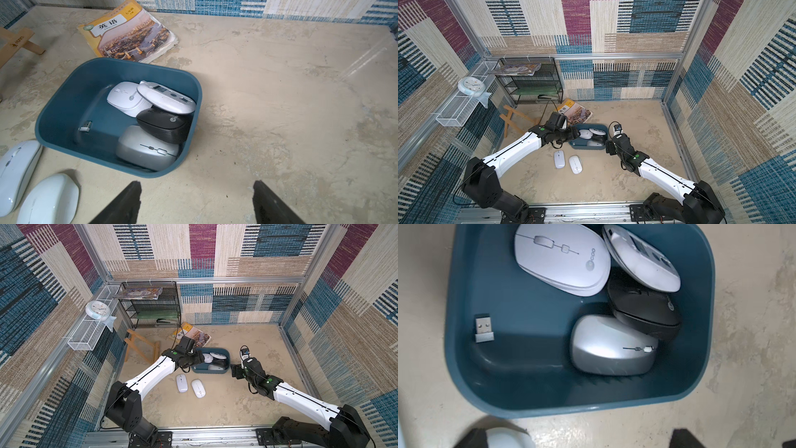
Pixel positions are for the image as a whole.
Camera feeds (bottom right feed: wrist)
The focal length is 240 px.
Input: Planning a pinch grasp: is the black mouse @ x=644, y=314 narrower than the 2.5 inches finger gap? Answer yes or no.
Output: yes
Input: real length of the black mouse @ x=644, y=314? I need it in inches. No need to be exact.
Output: ~3 inches
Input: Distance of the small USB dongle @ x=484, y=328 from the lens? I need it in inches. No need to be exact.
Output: ~8 inches
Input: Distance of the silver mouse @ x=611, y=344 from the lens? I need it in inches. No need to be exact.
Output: ~9 inches
